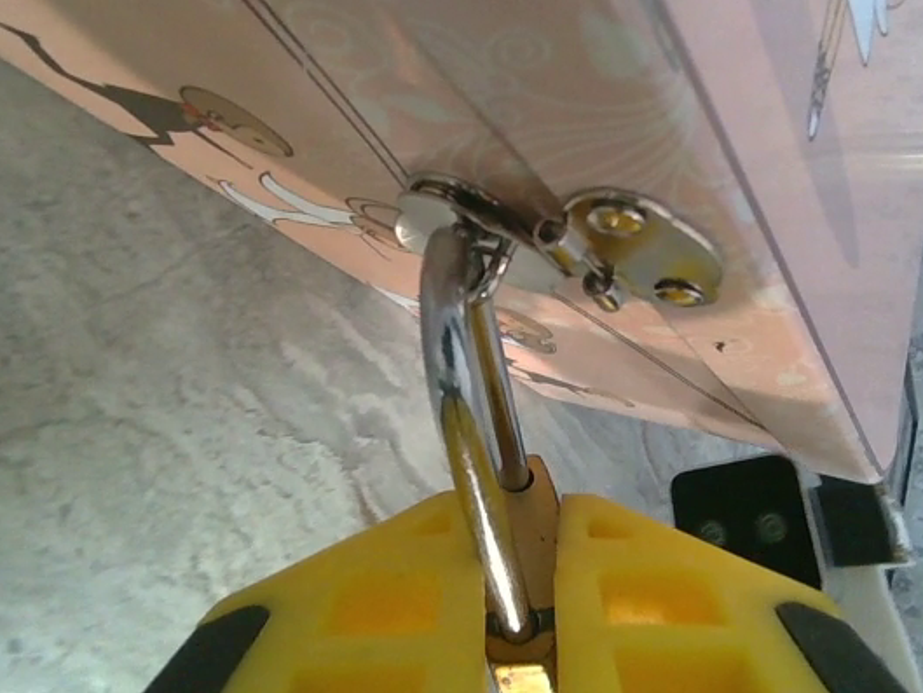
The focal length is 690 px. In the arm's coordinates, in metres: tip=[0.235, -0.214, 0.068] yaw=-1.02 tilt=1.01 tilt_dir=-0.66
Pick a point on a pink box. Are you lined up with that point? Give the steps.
Pink box: at (464, 32)
Going straight down, the gripper lands at: (270, 447)
Offset right in the image ≈ -0.032 m (as if seen from straight overhead; perspective puts the point's pixel right of the landing spot)
Offset up in the image ≈ 0.058 m
Image right, in the arm's axes = (cos(yaw), sin(yaw)) = (cos(-1.02), sin(-1.02)) = (0.523, -0.852)
Image up, in the arm's axes = (-sin(yaw), cos(yaw)) = (0.852, 0.523)
Move = offset right * image right + offset up * image up = -0.032 * (0.523, -0.852) + 0.058 * (0.852, 0.523) = (0.033, 0.058) m
Goal = tip + move = (0.235, -0.214) + (0.033, 0.058) = (0.268, -0.156) m
Distance to move = sqrt(0.033^2 + 0.058^2) = 0.067 m
Lined up (within 0.02 m)? 0.067 >= 0.02, so no
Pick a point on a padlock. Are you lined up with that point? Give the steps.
Padlock: at (464, 398)
Going straight down, the gripper lands at: (270, 447)
Offset right in the image ≈ -0.024 m (as if seen from straight overhead; perspective puts the point's pixel right of the landing spot)
Offset up in the image ≈ 0.028 m
Image right, in the arm's axes = (cos(yaw), sin(yaw)) = (cos(-1.02), sin(-1.02)) = (0.523, -0.852)
Image up, in the arm's axes = (-sin(yaw), cos(yaw)) = (0.852, 0.523)
Move = offset right * image right + offset up * image up = -0.024 * (0.523, -0.852) + 0.028 * (0.852, 0.523) = (0.011, 0.035) m
Goal = tip + move = (0.235, -0.214) + (0.011, 0.035) = (0.246, -0.179) m
Distance to move = sqrt(0.011^2 + 0.035^2) = 0.037 m
Lined up (within 0.02 m)? 0.037 >= 0.02, so no
